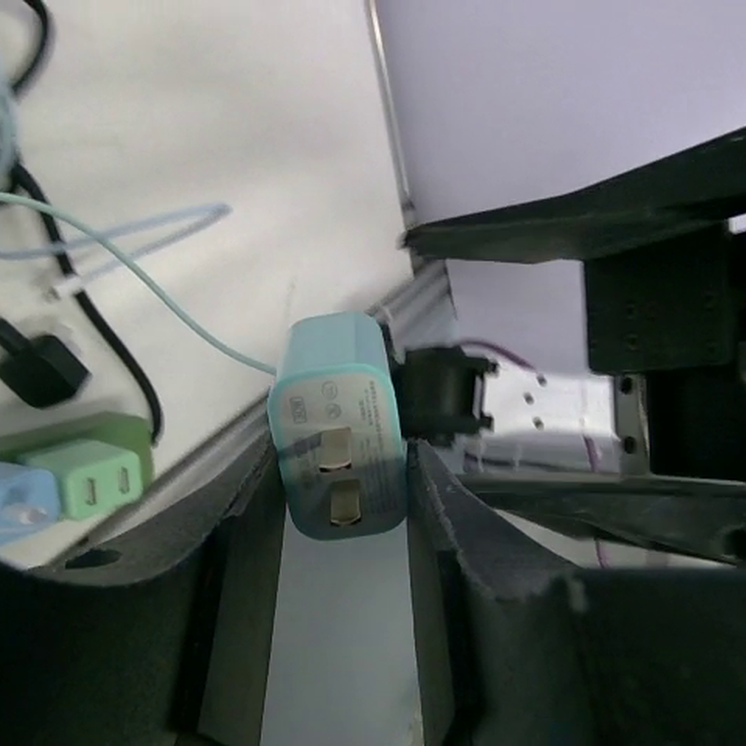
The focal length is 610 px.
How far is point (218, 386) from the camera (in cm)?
45.9
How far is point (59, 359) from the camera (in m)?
0.312
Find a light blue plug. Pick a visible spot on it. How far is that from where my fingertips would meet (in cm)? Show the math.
Where the fingertips would meet: at (349, 449), depth ≈ 14.9 cm
Light blue plug: at (333, 403), depth ≈ 12.6 cm
Forward = object depth − fingertip depth = 12.6 − 14.9 = -2.3 cm
Right of the fingertips ≈ -0.2 cm
Down from the fingertips ≈ -1.2 cm
Distance = √(forward² + right² + down²) = √((-2.3)² + (-0.2)² + (-1.2)²) = 2.6 cm
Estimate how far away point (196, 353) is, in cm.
43.9
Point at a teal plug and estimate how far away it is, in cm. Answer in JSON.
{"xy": [98, 474], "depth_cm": 28.5}
